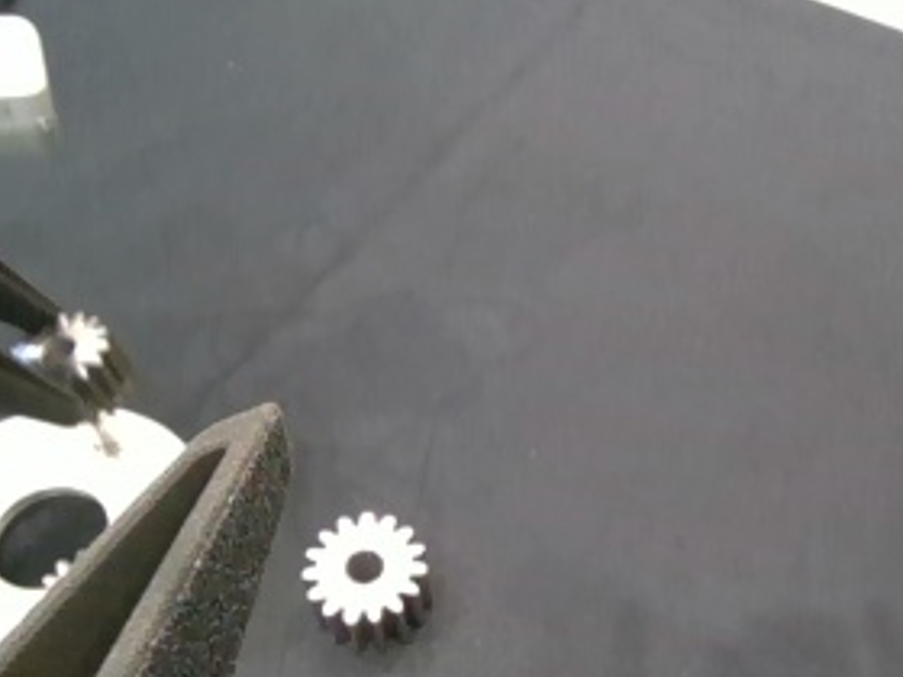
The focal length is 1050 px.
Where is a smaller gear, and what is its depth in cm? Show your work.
Location: (366, 575)
Opposite edges: (357, 521), (377, 639)
Apparent span = √((377 − 357)² + (639 − 521)²) = 120 px
Physical span ≈ 5.1 cm
Distance = focal length × physical span ÷ apparent span = 1050 × 5.1 ÷ 120 = 44.6 cm
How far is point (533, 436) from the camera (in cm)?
50.6
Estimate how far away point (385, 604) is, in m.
0.429
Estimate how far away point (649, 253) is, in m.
0.571
